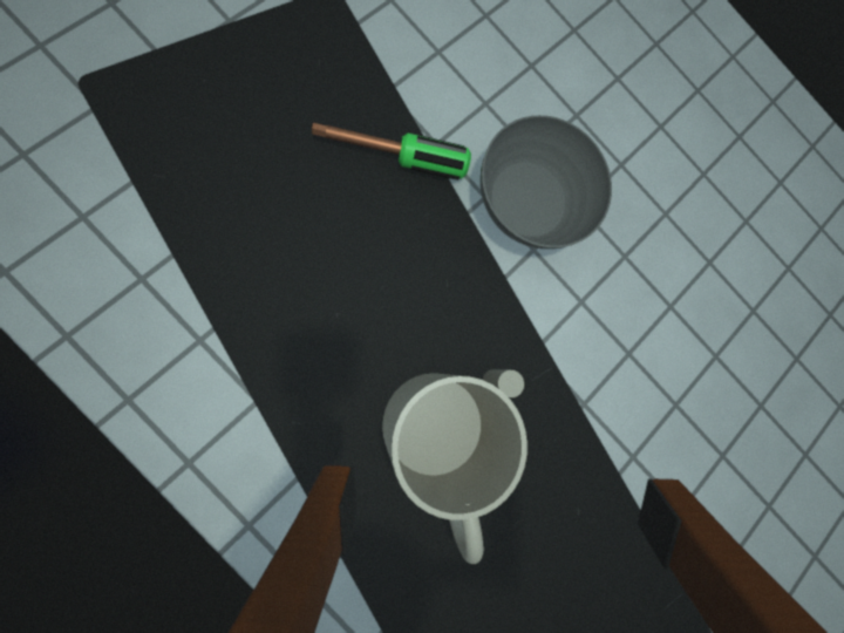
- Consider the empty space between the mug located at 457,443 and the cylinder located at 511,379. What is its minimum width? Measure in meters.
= 0.009
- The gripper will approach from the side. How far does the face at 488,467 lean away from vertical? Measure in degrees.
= 0
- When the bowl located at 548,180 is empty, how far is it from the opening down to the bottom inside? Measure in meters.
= 0.033
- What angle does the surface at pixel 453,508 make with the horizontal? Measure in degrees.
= 89
